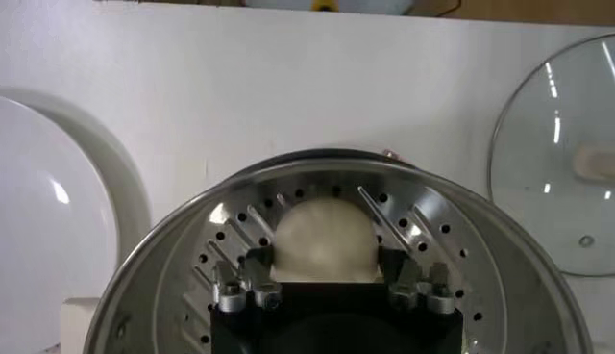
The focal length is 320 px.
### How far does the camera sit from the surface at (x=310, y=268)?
It's about 21.3 cm away.

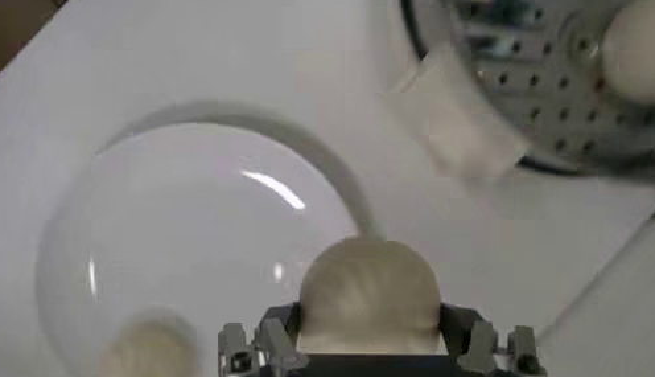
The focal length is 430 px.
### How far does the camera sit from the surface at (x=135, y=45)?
It's about 42.3 cm away.

